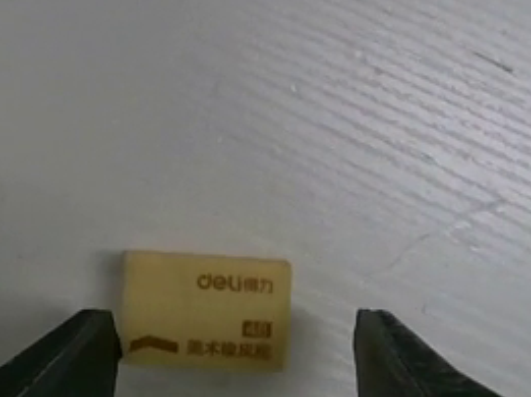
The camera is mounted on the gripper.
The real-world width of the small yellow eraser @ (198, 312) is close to 21 millimeters.
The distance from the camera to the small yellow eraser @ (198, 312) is 153 millimeters.
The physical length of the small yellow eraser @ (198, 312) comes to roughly 32 millimeters.
